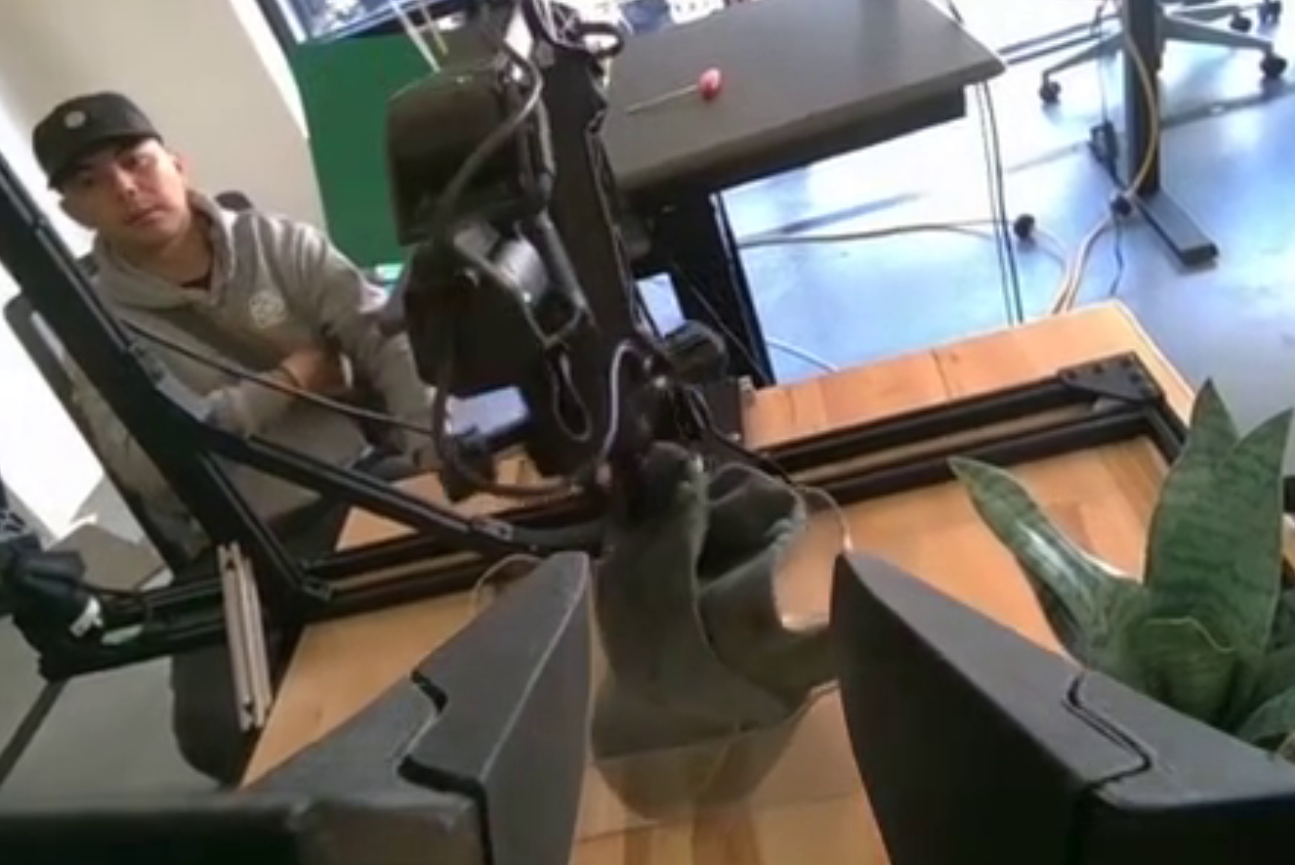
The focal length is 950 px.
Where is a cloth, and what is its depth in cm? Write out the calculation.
Pixel: (713, 672)
Edge pixels: (713, 470), (713, 737)
Size in the image = 737 - 470 = 267 px
Real size ≈ 14.7 cm
Depth = focal length · real size / size in the image = 950 · 14.7 / 267 = 52.3 cm
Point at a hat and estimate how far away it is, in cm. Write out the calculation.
Pixel: (95, 118)
Edge pixels: (37, 155), (135, 107)
Size in the image = √((135 - 37)² + (155 - 107)²) = 109 px
Real size ≈ 16.8 cm
Depth = focal length · real size / size in the image = 950 · 16.8 / 109 = 146.4 cm
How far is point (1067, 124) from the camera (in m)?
3.170
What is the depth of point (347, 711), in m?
0.767
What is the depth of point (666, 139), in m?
1.167
